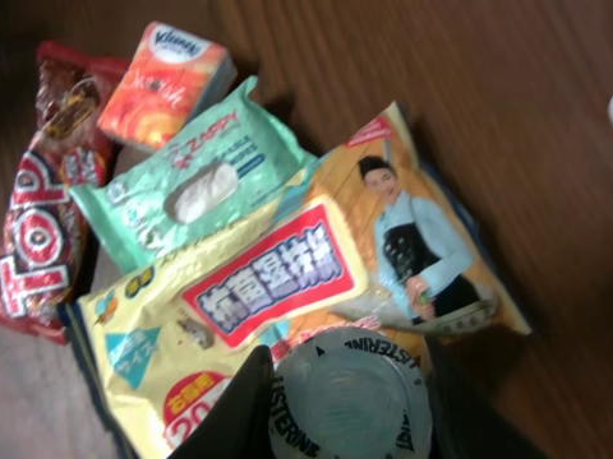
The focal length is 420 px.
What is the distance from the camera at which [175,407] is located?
19.0 centimetres

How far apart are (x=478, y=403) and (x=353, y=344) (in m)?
0.03

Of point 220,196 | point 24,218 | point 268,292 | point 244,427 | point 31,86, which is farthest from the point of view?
point 31,86

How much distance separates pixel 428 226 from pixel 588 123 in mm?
151

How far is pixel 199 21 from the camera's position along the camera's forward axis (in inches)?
11.20

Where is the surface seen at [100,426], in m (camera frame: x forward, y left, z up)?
(0.241, 0.115, -0.111)

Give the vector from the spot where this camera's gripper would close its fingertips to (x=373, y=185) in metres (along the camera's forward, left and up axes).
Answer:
(0.094, -0.024, 0.055)

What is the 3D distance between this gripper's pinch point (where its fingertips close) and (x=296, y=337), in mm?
95

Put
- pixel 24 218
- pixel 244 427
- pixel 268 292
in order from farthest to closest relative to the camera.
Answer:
pixel 24 218 → pixel 268 292 → pixel 244 427

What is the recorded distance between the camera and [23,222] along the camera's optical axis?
0.24 metres

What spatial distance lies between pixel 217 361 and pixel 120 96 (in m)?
0.16

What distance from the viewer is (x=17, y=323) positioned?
0.803 ft

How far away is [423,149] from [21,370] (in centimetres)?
27.1

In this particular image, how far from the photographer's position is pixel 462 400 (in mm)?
67

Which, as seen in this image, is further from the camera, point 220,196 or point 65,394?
point 65,394

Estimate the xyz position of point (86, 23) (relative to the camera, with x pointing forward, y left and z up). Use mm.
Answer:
(293, 150, 142)

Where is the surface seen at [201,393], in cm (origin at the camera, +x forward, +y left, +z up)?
(19.2, 4.7, -7.5)

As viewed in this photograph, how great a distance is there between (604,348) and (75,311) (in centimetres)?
29.4

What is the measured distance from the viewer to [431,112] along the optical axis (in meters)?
0.26

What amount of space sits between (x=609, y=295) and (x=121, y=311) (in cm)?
26.2

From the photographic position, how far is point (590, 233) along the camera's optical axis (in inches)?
9.12

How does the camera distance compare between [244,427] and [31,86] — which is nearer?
[244,427]

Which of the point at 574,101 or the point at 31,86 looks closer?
the point at 574,101

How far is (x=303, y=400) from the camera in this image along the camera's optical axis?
0.07m

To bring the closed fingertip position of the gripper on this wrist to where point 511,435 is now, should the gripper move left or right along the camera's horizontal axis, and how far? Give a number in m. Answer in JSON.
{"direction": "right", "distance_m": 0.022}

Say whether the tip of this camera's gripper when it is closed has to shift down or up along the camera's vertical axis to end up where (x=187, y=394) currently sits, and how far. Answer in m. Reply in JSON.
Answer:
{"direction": "down", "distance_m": 0.041}

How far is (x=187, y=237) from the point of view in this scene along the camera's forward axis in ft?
0.72
